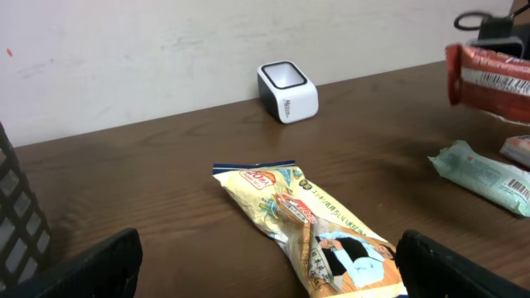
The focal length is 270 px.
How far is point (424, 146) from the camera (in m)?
0.427
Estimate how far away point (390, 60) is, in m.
0.726
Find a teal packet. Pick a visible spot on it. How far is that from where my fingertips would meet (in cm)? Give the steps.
Where the fingertips would meet: pixel (264, 244), depth ≈ 9.5 cm
Teal packet: pixel (492, 178), depth ≈ 30.5 cm
Ahead = object depth - fingertip depth = 30.5 - 9.5 = 21.0 cm
Right of the fingertips ≈ 25.9 cm
Down from the fingertips ≈ -0.1 cm
Distance = √(ahead² + right² + down²) = √(21.0² + 25.9² + (-0.1)²) = 33.3 cm
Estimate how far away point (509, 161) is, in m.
0.383
